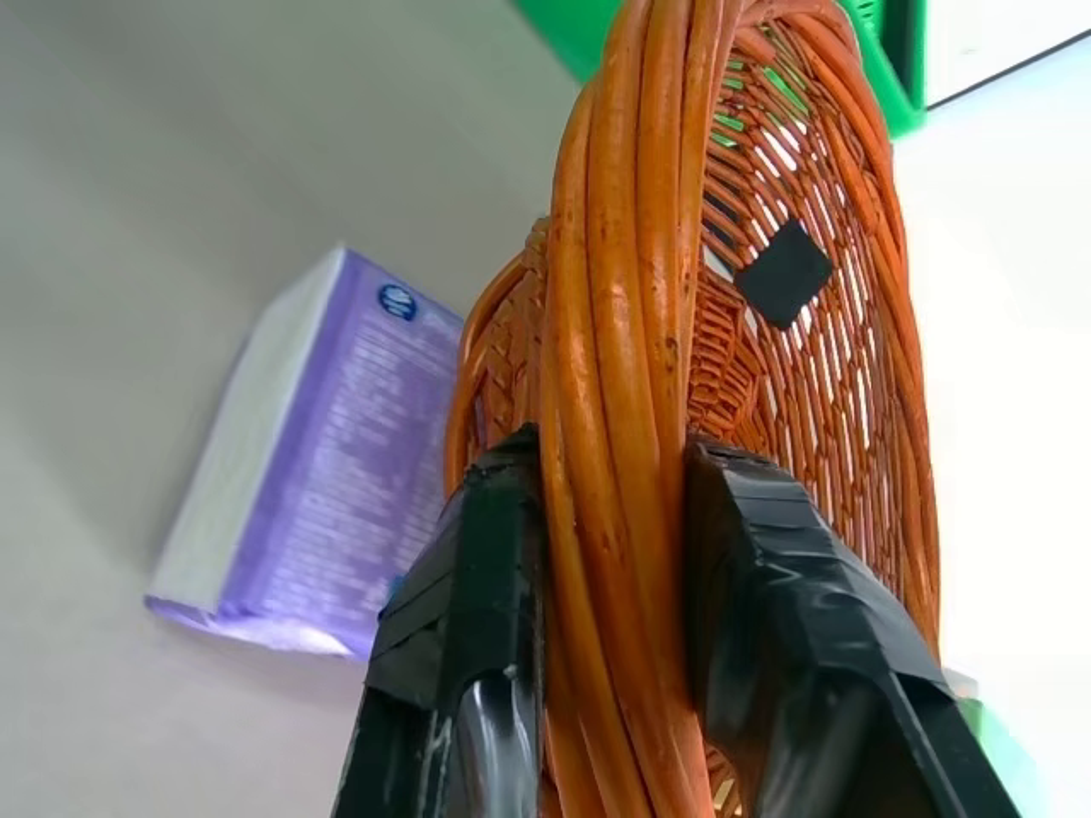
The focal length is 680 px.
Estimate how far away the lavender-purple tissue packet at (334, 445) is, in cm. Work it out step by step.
Real span ≈ 8.8 cm
Opposite edges: (258, 641), (398, 282)
Span in the image = √((398 - 258)² + (641 - 282)²) = 385 px
Distance = focal length · real span / span in the image = 680 · 8.8 / 385 = 15.5 cm
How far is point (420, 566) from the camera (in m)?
0.07
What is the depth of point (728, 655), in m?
0.07
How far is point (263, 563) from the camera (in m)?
0.13
